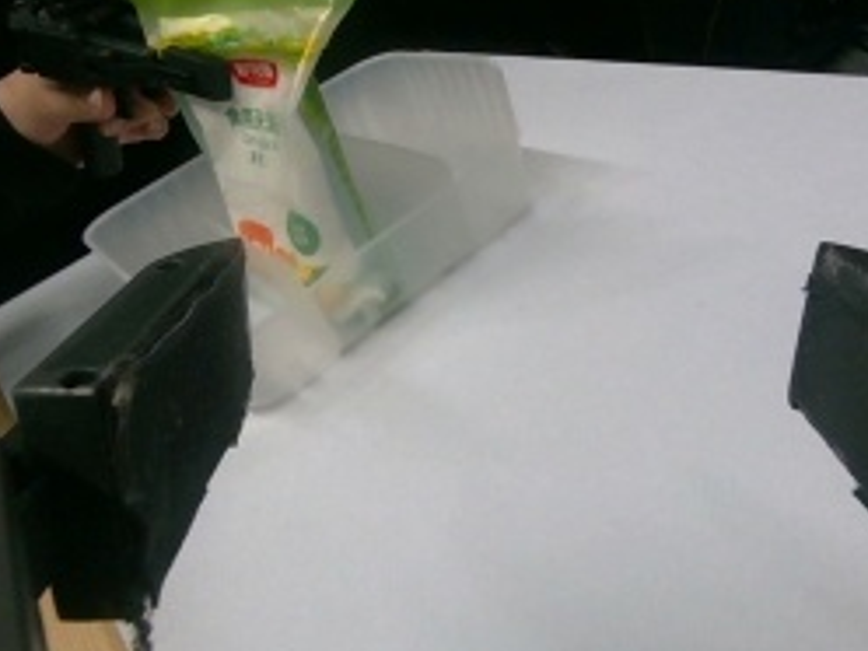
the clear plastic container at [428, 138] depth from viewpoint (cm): 53.7
